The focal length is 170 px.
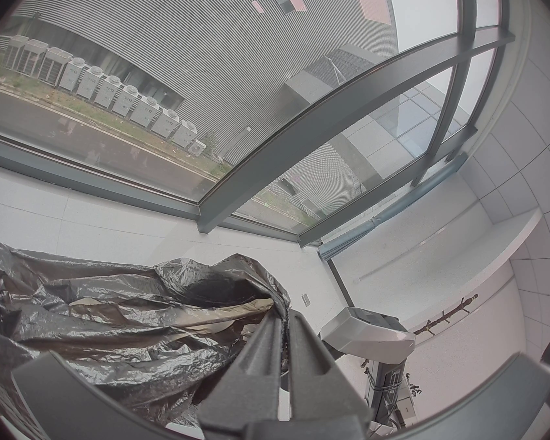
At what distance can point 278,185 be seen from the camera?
1030mm

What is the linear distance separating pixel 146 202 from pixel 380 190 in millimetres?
1881

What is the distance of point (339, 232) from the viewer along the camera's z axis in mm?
2626

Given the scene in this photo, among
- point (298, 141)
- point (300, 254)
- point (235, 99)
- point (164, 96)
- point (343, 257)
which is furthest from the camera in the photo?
point (343, 257)

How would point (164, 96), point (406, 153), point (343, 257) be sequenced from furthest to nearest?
1. point (343, 257)
2. point (406, 153)
3. point (164, 96)

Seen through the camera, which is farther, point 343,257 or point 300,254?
point 343,257

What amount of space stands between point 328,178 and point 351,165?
7.57 inches

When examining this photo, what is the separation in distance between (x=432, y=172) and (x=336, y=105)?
8.227ft

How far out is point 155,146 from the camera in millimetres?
507

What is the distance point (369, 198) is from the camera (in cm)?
160.1

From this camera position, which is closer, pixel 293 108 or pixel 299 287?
pixel 293 108

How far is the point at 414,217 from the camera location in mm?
2198

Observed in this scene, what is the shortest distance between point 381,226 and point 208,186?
2.647 m

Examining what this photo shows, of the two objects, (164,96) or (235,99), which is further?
(235,99)

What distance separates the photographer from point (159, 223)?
0.680m

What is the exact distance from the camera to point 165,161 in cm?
57.9

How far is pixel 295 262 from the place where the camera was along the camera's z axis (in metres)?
1.713

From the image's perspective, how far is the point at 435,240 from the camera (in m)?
2.007

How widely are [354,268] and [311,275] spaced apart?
1.175 metres

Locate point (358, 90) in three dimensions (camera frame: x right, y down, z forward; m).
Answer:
(0.325, -0.515, 0.524)

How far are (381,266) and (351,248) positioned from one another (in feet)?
1.907

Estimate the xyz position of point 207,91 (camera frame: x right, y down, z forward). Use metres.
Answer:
(-0.213, -0.399, 0.429)

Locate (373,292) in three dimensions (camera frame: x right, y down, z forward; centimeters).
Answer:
(161.9, 119.3, 240.8)
